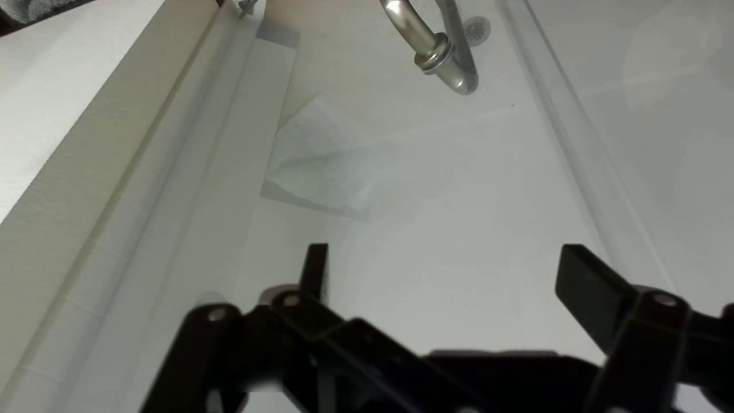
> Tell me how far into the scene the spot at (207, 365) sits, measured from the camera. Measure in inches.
4 in
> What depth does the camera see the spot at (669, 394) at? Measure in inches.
3 in
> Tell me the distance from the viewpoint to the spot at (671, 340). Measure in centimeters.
9 cm
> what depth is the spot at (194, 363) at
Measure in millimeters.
89 mm
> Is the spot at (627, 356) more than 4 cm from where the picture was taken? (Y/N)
Y
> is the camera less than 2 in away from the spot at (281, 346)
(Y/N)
N
